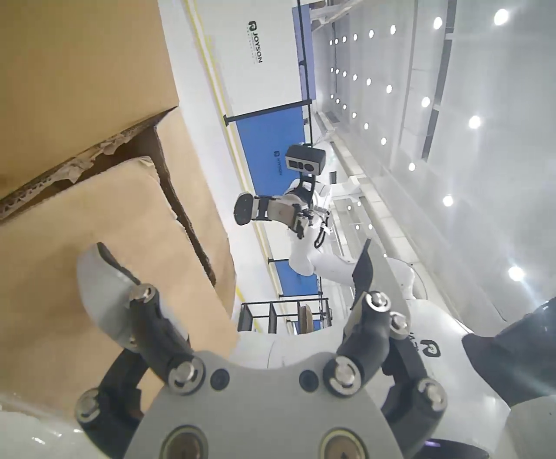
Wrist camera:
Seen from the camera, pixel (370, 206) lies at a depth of 6.17m.
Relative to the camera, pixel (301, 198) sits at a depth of 0.42m.
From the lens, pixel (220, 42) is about 2.18m away.
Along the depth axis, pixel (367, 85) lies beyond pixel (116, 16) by 5.51m.
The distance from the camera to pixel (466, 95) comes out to 3.45m.
